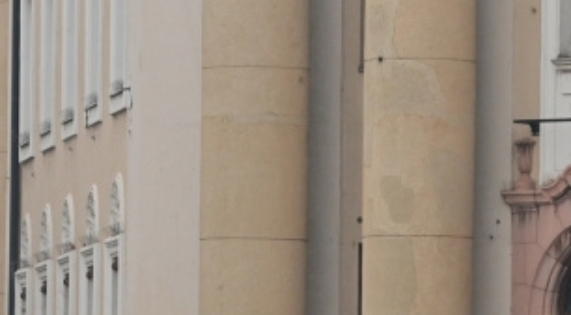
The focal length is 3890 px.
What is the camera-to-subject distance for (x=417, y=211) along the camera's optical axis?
3793cm

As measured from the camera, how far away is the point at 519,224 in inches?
1514

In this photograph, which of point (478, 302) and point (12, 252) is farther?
point (12, 252)

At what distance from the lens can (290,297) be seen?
3982 cm

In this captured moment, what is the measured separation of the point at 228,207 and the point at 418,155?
269 centimetres

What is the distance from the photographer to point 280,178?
39879mm

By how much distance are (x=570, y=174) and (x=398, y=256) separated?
1855 mm

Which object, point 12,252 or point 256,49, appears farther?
point 12,252

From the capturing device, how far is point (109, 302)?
46427mm

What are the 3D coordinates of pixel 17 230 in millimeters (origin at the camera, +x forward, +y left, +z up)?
(54015, 3716, -1010)

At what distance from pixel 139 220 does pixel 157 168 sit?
0.99 metres

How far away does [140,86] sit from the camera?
42845 millimetres

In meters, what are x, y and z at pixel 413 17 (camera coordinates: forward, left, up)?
(38.03, -1.25, 1.37)

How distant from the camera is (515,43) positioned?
38.5m

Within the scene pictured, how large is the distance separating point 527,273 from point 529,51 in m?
2.19

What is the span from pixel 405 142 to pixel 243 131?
2.48m

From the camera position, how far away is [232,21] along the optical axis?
131ft

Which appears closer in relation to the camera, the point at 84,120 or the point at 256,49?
the point at 256,49

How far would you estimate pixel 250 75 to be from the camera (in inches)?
1567

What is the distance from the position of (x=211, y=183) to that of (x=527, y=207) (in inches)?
137

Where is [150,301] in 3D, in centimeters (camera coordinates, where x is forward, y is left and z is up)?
(4227, 147, -156)
